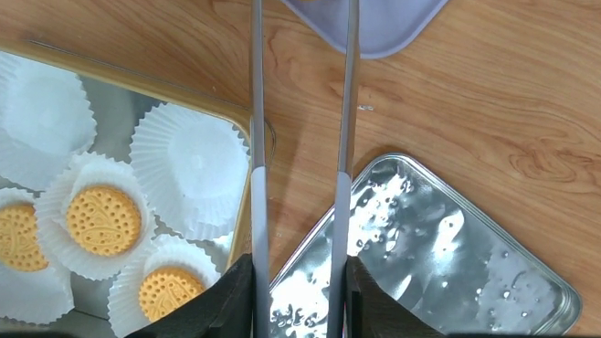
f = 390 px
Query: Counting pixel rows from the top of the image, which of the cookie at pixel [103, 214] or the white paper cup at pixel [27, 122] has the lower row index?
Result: the white paper cup
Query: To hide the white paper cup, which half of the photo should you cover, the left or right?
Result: left
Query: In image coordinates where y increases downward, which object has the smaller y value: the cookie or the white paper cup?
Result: the white paper cup
